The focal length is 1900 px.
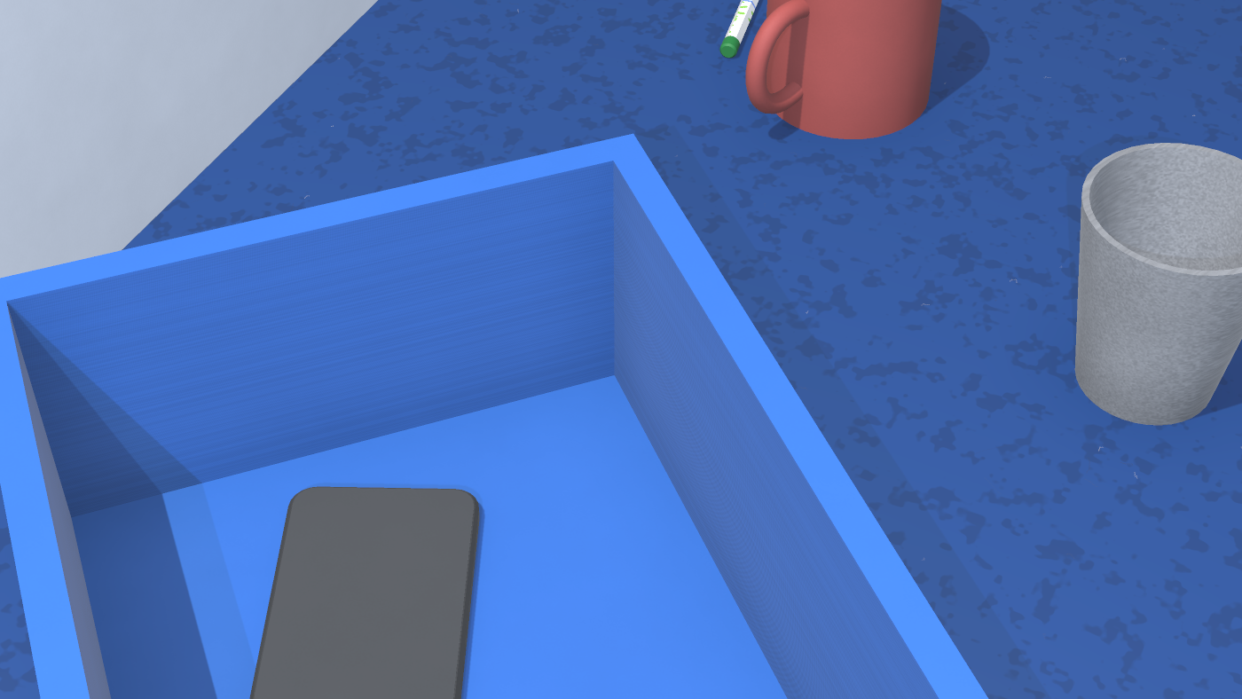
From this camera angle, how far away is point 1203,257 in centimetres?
81.2

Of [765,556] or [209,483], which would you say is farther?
[209,483]

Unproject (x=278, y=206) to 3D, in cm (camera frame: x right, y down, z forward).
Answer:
(-16.5, -6.9, 91.3)

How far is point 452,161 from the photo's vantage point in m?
0.94

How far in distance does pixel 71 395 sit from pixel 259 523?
3.60 inches

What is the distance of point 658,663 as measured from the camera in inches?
28.03

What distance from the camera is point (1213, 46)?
101.0cm

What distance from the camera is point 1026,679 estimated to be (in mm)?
710

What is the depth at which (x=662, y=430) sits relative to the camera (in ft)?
2.54

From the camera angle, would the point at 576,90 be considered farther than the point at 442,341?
Yes

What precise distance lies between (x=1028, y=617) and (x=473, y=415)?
244 mm

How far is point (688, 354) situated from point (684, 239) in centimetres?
4.3

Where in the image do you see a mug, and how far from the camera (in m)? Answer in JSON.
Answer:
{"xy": [845, 64], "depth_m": 0.921}

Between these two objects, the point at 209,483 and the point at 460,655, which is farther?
the point at 209,483

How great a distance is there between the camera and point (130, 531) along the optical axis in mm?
759

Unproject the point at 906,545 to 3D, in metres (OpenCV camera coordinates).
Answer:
(0.114, 0.078, 0.757)

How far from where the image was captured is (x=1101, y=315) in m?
0.78

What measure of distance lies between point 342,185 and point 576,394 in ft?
0.61
